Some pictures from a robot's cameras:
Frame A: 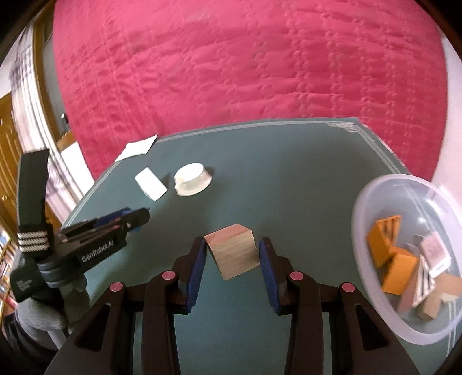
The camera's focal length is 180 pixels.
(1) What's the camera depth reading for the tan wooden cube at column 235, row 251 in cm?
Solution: I'd estimate 11.4 cm.
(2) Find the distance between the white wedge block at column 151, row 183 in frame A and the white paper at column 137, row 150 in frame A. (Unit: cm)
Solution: Just about 28.9 cm.
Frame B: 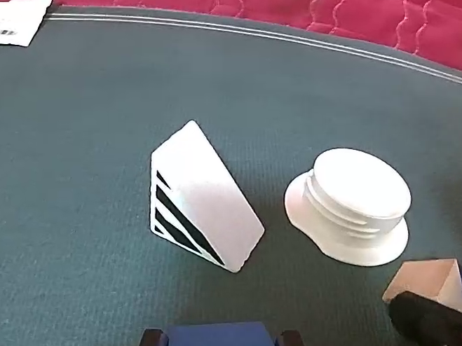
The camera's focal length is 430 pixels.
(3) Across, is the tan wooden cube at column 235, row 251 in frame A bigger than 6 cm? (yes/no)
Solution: no
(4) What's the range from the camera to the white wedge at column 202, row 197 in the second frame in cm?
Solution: Approximately 16.9 cm.
